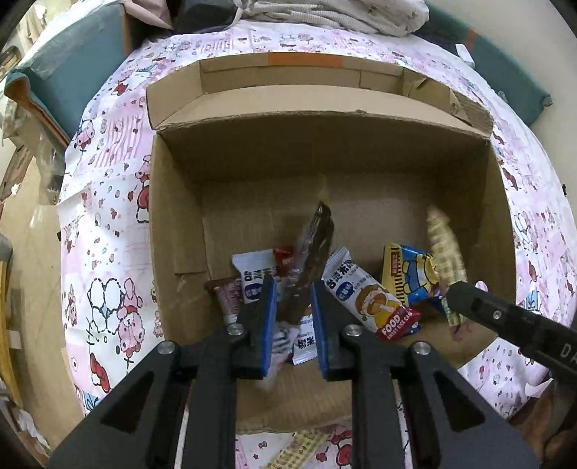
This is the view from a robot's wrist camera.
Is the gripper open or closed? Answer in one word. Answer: Open
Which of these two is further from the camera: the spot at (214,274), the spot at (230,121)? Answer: The spot at (214,274).
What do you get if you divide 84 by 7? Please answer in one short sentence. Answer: 84 divided by 7 is 12.
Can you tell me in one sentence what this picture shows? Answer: A black gripper reaches over an open cardboard box holding several colourful wrapped packets, set on a white cloth printed with cartoon animals.
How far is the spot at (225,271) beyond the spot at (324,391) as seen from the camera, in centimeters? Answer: Around 6.7 cm.
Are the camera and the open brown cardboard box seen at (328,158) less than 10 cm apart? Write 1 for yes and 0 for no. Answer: 0
